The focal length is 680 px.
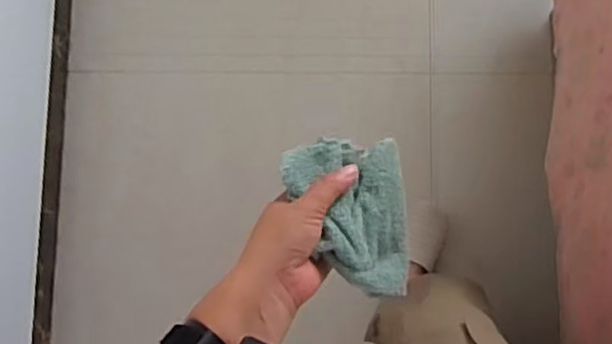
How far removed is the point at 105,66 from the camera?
1.677 metres

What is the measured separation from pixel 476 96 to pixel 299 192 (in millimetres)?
1072

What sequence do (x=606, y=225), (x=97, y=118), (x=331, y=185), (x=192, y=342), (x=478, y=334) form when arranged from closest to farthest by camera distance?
(x=192, y=342) < (x=331, y=185) < (x=478, y=334) < (x=606, y=225) < (x=97, y=118)

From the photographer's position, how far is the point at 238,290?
0.472m

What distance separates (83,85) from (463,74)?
2.922ft

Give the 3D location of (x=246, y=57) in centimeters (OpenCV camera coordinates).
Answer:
(-13.9, -27.6, 166.7)

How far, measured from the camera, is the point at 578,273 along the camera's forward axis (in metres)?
1.002

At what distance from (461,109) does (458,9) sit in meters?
0.261

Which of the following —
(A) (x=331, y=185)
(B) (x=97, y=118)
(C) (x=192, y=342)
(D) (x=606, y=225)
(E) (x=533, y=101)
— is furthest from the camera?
(B) (x=97, y=118)

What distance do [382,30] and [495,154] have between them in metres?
0.406

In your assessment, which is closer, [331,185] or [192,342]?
[192,342]

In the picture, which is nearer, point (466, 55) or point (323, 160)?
point (323, 160)

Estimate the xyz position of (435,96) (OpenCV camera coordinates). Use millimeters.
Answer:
(295, -168, 1521)

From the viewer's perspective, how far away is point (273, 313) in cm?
48.1

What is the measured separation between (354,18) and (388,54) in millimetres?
135

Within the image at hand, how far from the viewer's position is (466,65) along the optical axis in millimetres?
1543

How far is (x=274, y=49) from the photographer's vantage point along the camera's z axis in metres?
1.662

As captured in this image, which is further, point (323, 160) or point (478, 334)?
point (478, 334)

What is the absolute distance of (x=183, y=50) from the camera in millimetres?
1686

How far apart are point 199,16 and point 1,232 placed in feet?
2.240

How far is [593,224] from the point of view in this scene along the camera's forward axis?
97.9 centimetres

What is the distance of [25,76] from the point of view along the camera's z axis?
1428mm

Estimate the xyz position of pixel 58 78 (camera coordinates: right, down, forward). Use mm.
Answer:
(-548, -207, 1565)
